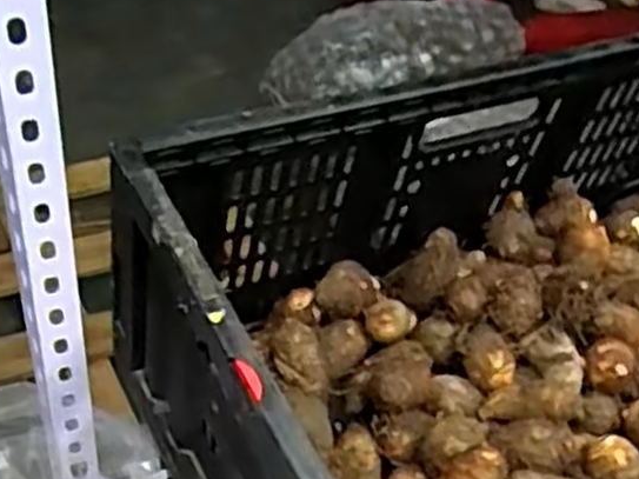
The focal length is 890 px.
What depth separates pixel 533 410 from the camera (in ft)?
2.164

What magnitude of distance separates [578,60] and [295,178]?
9.30 inches

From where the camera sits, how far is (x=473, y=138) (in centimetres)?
72.1

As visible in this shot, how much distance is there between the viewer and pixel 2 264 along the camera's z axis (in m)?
1.924

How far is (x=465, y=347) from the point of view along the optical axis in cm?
71.3

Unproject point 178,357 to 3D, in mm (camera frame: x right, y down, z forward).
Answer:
(-101, 84, 619)

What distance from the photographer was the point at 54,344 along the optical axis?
529 mm

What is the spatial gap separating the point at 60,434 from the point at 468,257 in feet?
1.258

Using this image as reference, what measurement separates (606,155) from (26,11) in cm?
58.1

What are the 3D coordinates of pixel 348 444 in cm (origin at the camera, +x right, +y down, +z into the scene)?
(2.1, 15.2, 64.3)

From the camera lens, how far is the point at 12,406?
0.851 m

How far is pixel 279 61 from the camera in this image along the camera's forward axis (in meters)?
2.100

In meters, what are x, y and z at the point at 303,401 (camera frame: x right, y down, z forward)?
(-0.014, 0.127, 0.675)

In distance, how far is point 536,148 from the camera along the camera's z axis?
0.772 meters

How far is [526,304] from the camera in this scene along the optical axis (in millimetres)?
704
